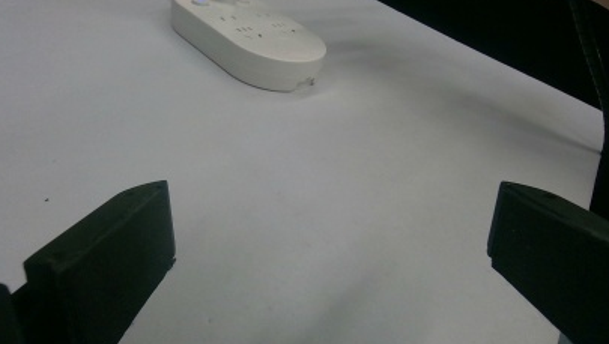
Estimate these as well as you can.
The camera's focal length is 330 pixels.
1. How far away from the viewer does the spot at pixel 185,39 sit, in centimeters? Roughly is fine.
31 cm, roughly.
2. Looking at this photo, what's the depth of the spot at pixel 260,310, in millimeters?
About 151 mm.
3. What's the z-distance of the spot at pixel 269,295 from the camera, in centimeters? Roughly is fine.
It's roughly 16 cm from the lens.
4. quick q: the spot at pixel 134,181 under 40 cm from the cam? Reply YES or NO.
YES.
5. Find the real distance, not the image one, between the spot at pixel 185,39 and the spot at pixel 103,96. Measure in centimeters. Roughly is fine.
That's roughly 12 cm.
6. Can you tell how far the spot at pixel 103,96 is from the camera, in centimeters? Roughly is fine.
About 23 cm from the camera.
